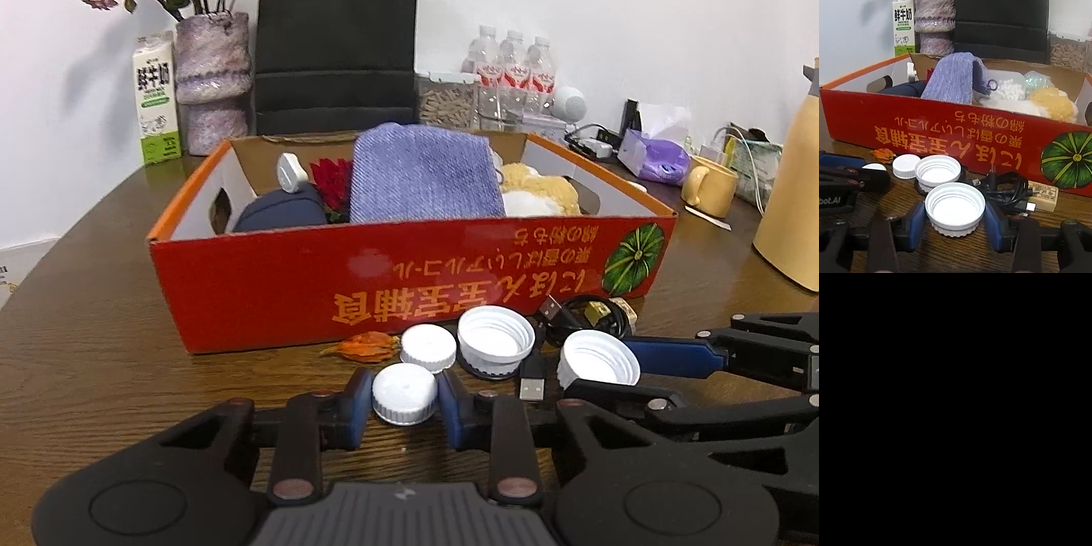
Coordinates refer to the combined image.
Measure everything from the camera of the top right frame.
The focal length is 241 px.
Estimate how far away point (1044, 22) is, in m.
0.50
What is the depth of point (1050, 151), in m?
0.19
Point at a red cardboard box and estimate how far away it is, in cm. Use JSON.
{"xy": [942, 143], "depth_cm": 22.1}
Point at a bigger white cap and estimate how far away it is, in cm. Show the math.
Pixel: (955, 207)
Endpoints: (946, 235), (961, 182)
Size in pixels = √((961 - 946)² + (235 - 182)²) = 55 px
True size ≈ 3.6 cm
Depth = focal length · true size / size in pixels = 241 · 3.6 / 55 = 15.8 cm
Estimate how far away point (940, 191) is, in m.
0.15
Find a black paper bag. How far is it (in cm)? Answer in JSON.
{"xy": [1002, 7], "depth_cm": 53.3}
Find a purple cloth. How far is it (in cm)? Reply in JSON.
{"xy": [955, 81], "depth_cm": 25.2}
